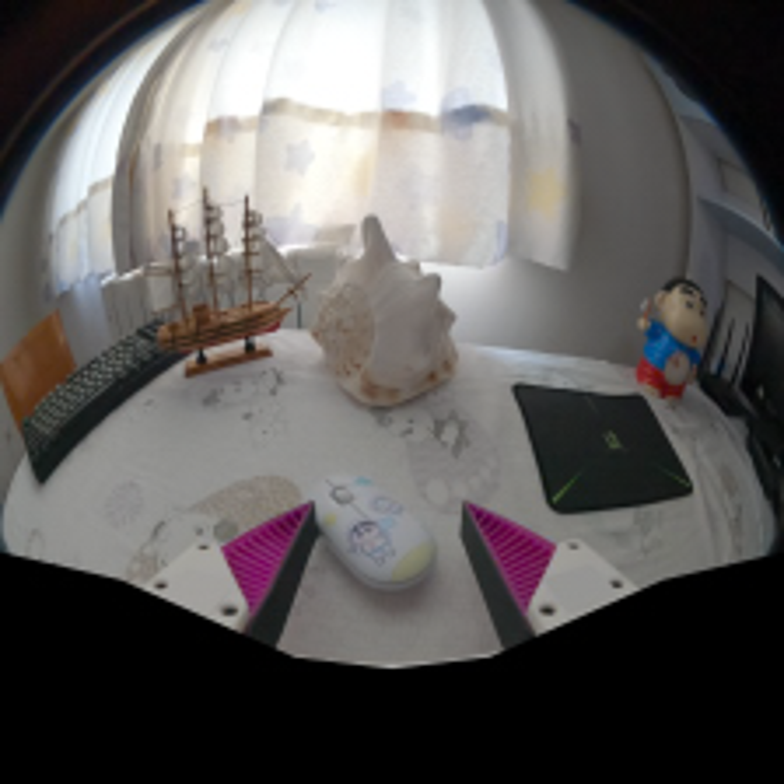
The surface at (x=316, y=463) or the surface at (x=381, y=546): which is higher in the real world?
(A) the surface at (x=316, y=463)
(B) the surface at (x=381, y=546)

B

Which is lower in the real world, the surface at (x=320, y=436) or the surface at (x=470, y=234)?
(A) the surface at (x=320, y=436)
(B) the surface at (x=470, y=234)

A

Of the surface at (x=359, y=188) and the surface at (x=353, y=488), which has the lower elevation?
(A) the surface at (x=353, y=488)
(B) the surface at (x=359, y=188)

A

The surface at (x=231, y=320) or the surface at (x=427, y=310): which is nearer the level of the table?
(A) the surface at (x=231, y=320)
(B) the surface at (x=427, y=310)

A

